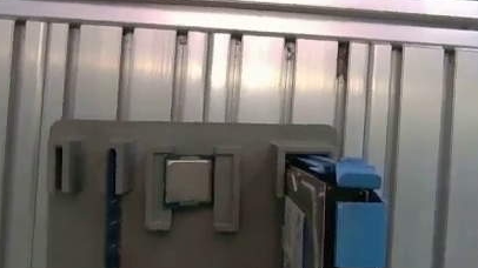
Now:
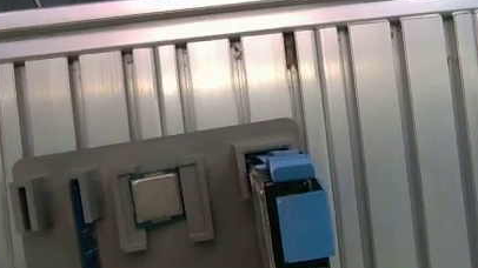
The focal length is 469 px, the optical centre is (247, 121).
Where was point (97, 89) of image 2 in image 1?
[146, 65]
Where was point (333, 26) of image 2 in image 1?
[389, 44]
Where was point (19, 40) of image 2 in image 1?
[79, 2]
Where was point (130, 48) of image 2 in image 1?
[186, 30]
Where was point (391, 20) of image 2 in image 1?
[446, 48]
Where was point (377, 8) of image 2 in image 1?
[434, 34]
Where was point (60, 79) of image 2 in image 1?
[112, 48]
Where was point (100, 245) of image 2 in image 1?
[124, 217]
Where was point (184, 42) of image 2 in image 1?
[240, 34]
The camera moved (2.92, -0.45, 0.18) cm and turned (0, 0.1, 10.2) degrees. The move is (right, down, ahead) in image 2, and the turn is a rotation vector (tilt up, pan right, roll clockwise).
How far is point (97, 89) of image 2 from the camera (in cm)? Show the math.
In image 1: (146, 65)
Lens distortion: small
Corrected for the turn = (146, 65) rotated by (0, -0.1, -10.2) degrees = (137, 84)
Shift in x = 137 − 97 = 40 px
Pixels from centre = 137 − 247 = -110 px
Depth = (focal length × move right − pixels from centre × move ahead) ÷ shift = (469 × 2.92 − (-110) × 0.18) ÷ 40 = (1369.48 − (-19.8)) ÷ 40 = 1389.28 ÷ 40 = 34.7 cm
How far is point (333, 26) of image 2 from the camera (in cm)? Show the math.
In image 1: (389, 44)
Lens distortion: small
Corrected for the turn = (389, 44) rotated by (0, -0.1, -10.2) degrees = (372, 20)
Shift in x = 372 − 333 = 39 px
Pixels from centre = 372 − 247 = 125 px
Depth = (focal length × move right − pixels from centre × move ahead) ÷ shift = (469 × 2.92 − 125 × 0.18) ÷ 39 = (1369.48 − 22.5) ÷ 39 = 1346.98 ÷ 39 = 34.5 cm
